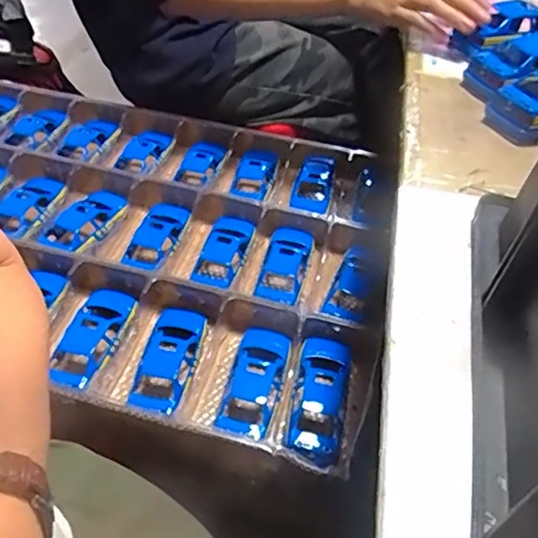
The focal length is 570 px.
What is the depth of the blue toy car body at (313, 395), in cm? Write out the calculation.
Edge pixels: (335, 340), (311, 462)
Real size ≈ 11.4 cm
Apparent size = sqrt((335 - 311)^2 + (462 - 340)^2) = 124 px
Depth = focal length * real size / apparent size = 570 * 11.4 / 124 = 52.4 cm
